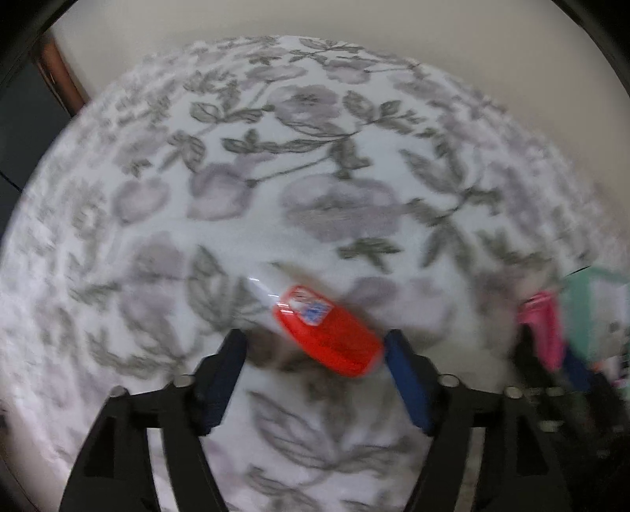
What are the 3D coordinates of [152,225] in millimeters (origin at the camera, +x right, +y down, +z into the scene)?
(-115, -32, 142)

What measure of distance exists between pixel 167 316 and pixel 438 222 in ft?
0.594

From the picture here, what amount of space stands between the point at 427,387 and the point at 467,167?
17.6cm

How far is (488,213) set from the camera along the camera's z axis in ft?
0.479

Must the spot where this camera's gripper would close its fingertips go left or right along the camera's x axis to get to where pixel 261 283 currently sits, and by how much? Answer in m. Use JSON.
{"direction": "left", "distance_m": 0.027}

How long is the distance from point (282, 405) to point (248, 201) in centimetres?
12.2

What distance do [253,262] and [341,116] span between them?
142 mm

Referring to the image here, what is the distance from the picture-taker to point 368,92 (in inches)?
7.23

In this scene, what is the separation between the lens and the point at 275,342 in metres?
0.122

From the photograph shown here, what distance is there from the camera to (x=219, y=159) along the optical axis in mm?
158

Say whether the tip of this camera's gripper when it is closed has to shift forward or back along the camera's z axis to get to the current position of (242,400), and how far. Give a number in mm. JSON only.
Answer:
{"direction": "back", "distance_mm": 18}

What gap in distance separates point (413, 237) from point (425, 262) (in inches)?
0.68

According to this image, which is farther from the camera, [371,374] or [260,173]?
[260,173]

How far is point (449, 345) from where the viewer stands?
12.1 cm

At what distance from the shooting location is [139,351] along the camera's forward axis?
0.117 meters

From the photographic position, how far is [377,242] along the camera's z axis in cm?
13.8

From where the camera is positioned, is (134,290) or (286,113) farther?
(286,113)

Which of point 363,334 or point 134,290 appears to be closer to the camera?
point 363,334

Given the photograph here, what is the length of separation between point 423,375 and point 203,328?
112 millimetres

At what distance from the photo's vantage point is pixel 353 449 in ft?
0.344

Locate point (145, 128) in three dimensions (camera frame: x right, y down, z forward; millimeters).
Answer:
(-180, -152, 178)

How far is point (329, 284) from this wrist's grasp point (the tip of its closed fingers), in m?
0.028

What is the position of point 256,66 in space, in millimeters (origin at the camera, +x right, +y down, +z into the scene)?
(-68, -240, 204)

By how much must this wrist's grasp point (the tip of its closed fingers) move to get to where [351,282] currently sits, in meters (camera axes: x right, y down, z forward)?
(0.020, -0.028, 0.001)

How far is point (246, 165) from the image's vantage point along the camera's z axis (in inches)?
6.12
